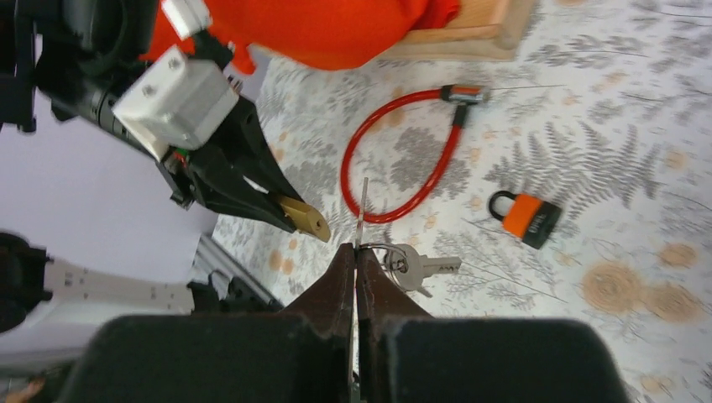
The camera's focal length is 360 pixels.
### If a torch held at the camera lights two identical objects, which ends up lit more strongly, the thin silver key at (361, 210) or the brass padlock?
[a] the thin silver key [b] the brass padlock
[b]

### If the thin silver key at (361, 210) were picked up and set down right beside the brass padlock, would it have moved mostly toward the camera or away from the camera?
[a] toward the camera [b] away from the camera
[a]

